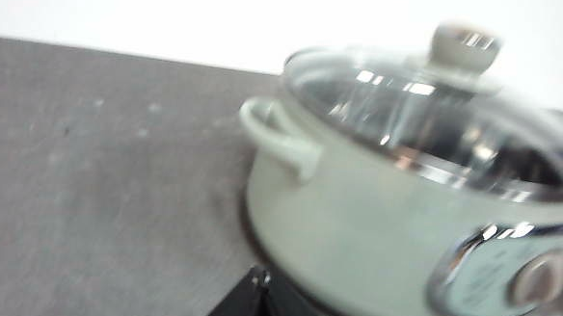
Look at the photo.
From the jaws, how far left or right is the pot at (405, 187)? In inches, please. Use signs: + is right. 3.2
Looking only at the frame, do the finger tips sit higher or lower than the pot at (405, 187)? lower
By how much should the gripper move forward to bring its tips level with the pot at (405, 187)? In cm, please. 11.6
